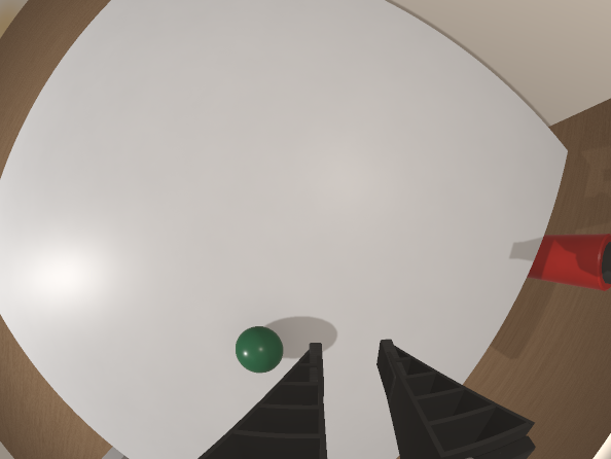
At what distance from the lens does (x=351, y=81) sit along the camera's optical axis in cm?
24.9

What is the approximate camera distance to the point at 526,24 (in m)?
0.205

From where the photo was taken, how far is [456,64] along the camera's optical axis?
250 mm

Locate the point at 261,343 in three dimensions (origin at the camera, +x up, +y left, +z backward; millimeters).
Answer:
(-93, 36, -207)

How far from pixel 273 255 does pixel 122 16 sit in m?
0.419

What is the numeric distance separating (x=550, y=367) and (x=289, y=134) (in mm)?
2029

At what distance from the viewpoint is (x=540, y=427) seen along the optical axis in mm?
1058

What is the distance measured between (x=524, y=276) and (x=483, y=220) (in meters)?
0.094

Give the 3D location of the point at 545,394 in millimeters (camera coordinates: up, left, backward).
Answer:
(-1120, -1589, -1065)

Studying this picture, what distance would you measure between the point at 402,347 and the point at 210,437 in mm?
246

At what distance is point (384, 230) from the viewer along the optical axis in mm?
246

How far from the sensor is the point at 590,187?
1090 mm

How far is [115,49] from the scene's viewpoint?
0.825 ft

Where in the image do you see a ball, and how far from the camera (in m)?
(259, 349), 0.204 m

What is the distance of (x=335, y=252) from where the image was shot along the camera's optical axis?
24.6 cm
